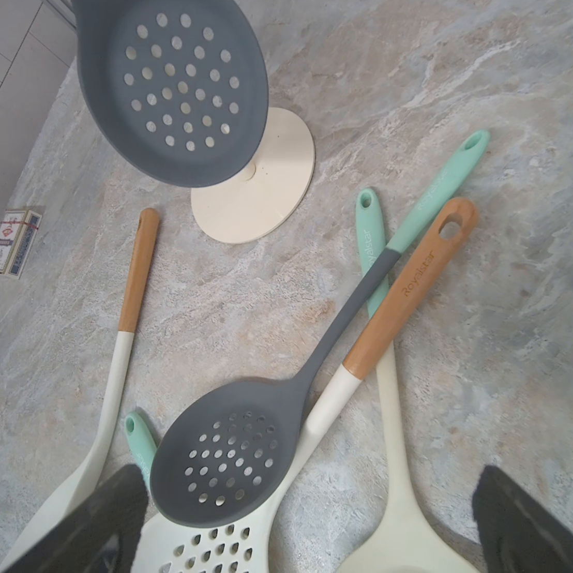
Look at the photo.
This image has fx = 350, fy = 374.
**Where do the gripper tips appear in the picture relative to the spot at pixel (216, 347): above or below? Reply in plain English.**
In the picture, the gripper tips are below the spot at pixel (216, 347).

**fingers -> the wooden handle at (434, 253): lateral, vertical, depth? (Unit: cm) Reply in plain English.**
7.8 centimeters to the right, 0.5 centimeters up and 14.1 centimeters forward, relative to the hand.

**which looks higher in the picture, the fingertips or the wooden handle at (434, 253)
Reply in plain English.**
In the picture, the wooden handle at (434, 253) appears higher than the fingertips.

